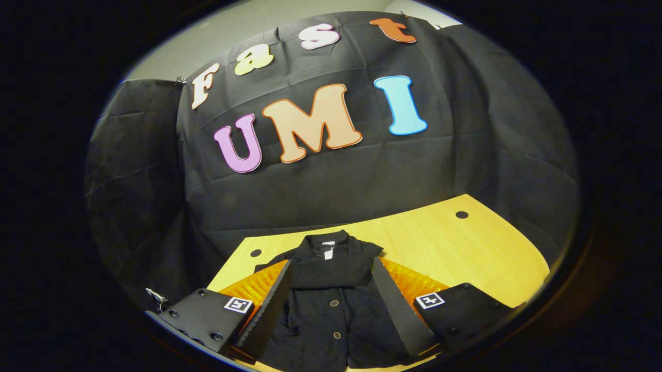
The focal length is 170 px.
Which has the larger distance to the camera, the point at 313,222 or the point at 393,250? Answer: The point at 313,222
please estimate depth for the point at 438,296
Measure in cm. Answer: Approximately 6.5 centimetres
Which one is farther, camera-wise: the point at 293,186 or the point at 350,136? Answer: The point at 293,186
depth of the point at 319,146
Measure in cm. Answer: Approximately 66.0 centimetres
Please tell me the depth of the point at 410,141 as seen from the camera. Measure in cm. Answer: Approximately 59.7 centimetres
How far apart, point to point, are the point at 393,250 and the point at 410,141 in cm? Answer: Approximately 48.7 centimetres
